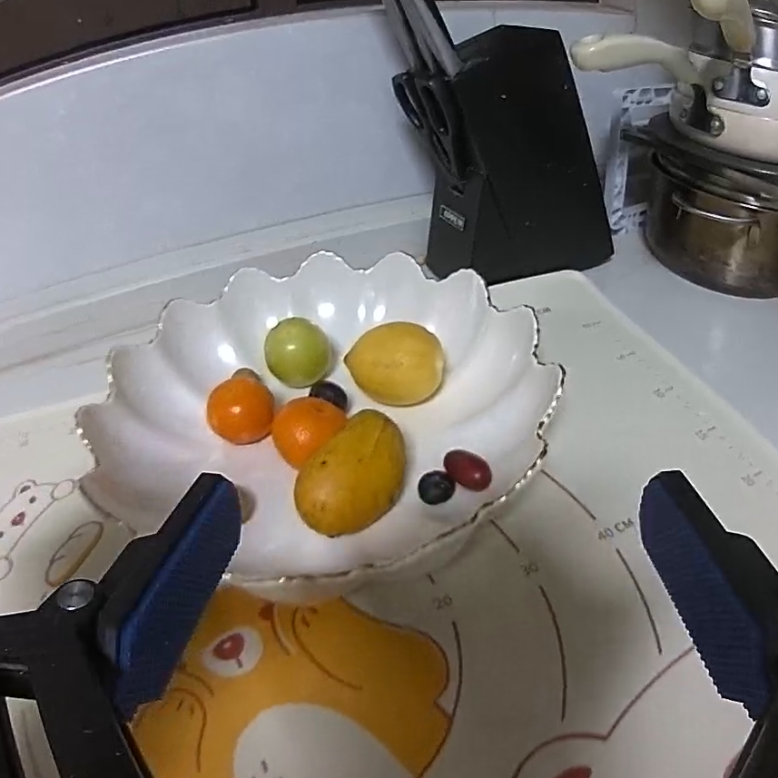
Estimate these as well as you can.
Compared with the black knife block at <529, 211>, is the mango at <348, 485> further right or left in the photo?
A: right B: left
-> B
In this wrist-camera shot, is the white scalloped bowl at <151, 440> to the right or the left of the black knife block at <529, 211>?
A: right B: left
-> B
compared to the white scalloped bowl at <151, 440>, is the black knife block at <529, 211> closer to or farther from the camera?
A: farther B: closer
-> A
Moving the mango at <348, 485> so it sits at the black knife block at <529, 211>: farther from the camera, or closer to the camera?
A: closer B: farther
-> B
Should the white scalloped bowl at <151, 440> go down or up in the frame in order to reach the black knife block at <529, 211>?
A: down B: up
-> B
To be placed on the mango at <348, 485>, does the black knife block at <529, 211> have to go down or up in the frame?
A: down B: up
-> A
